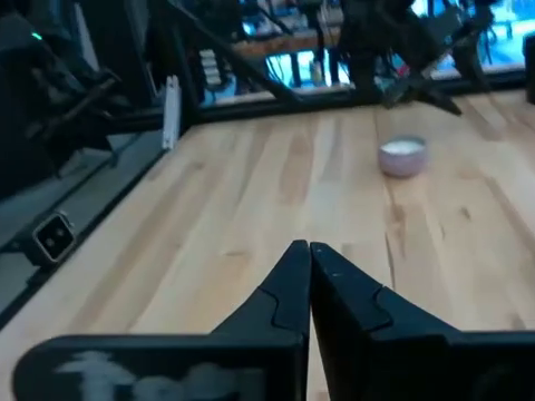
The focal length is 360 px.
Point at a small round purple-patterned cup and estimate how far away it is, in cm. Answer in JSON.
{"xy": [402, 150], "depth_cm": 44.7}
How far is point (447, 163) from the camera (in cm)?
46.8
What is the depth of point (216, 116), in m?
0.766
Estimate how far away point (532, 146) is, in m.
0.469
